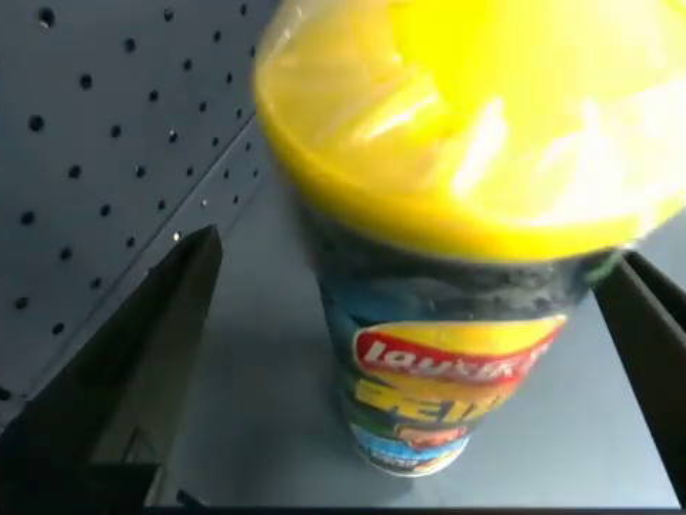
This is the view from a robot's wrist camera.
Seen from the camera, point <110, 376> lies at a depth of 80 millimetres.
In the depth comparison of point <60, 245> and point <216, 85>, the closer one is point <60, 245>.
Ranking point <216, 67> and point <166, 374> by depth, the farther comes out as point <216, 67>.
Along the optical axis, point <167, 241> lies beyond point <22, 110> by 94 millimetres.
